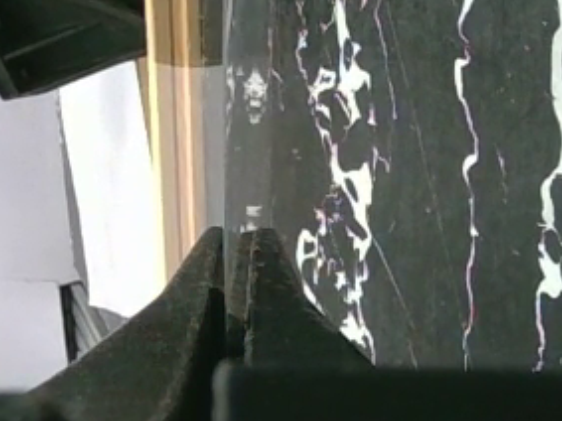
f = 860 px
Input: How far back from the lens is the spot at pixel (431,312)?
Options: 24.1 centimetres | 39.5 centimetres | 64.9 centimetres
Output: 24.1 centimetres
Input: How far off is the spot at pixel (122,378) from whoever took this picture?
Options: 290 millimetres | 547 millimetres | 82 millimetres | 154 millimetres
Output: 82 millimetres
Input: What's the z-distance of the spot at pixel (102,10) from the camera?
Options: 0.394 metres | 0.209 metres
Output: 0.394 metres
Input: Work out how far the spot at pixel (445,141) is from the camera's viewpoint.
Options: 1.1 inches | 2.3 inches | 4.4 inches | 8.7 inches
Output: 8.7 inches
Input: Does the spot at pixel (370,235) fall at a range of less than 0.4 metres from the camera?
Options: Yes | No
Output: Yes
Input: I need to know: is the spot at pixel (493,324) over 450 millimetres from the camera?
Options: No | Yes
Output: No
